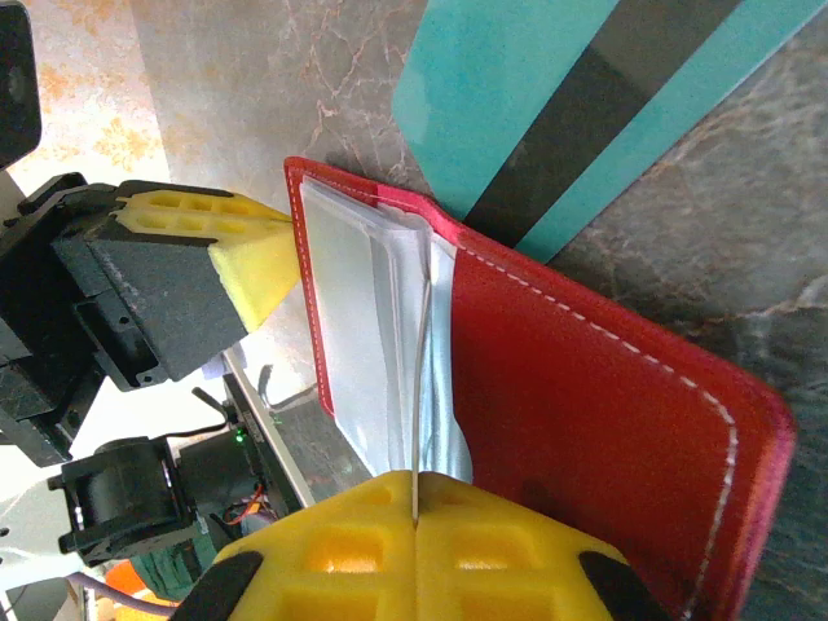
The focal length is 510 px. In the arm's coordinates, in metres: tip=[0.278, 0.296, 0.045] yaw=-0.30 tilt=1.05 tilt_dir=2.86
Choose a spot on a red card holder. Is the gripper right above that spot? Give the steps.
Red card holder: pixel (599, 421)
Spot straight below the gripper: (507, 457)
Error right in the picture ≈ 0.018 m
Error up in the picture ≈ 0.021 m
Picture right, in the arm's axes = (cos(yaw), sin(yaw)) = (cos(-0.30), sin(-0.30)) = (0.955, -0.296)
Picture up, in the arm's axes = (-sin(yaw), cos(yaw)) = (0.296, 0.955)
Move = error right · picture right + error up · picture up = 0.018 · (0.955, -0.296) + 0.021 · (0.296, 0.955) = (0.023, 0.015) m
New position = tip + move = (0.278, 0.296) + (0.023, 0.015) = (0.301, 0.311) m
Distance to move = √(0.023² + 0.015²) = 0.027 m
Lined up (within 0.02 m)? 0.027 ≥ 0.02, so no
